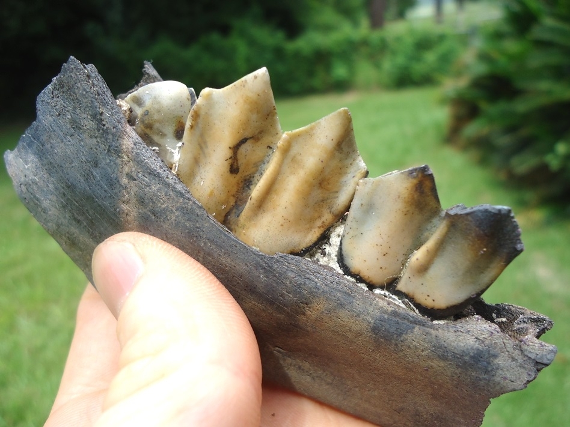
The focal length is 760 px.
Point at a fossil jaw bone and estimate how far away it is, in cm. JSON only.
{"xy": [325, 188], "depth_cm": 12.5}
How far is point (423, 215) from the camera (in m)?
0.12
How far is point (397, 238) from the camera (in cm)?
12.0
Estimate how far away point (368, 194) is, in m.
0.12
